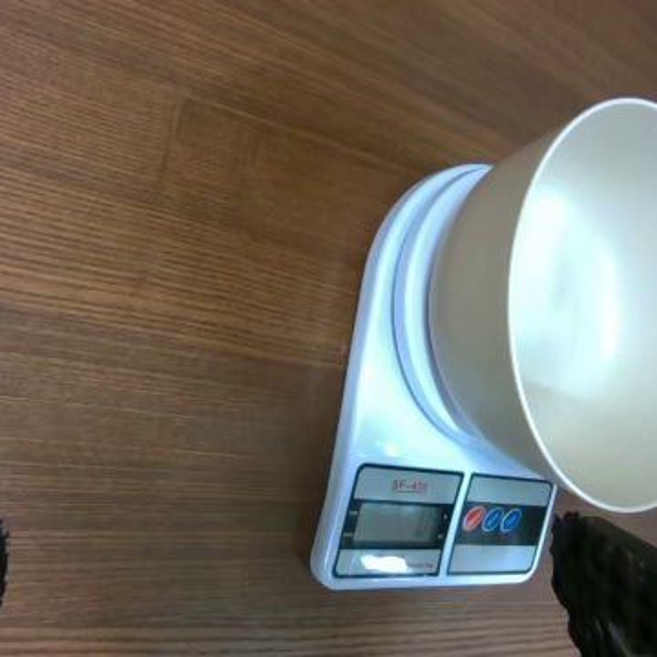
fingertips → the white bowl at 590,280:
28.0 centimeters.
side shift to align with the scale at 435,517:
Right by 7.2 centimeters.
